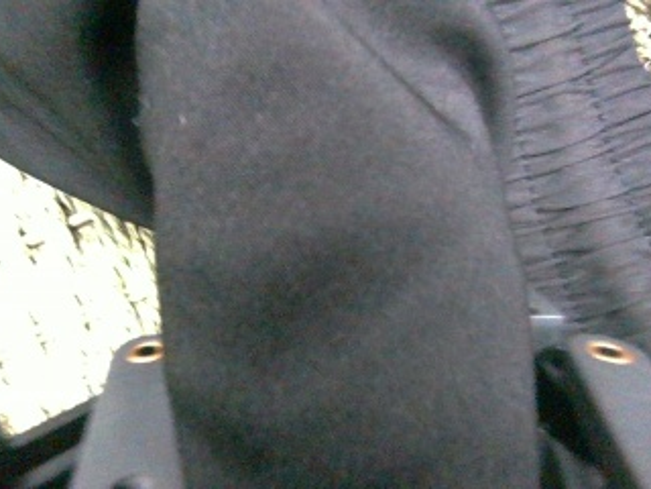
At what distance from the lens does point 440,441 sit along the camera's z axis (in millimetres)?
57

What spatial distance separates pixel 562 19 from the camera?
0.520 feet

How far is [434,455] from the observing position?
2.23 inches

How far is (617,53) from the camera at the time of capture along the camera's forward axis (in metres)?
0.156

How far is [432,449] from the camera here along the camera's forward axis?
5.7 cm

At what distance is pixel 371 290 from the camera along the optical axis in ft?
0.196

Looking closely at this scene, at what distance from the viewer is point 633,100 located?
6.07 inches
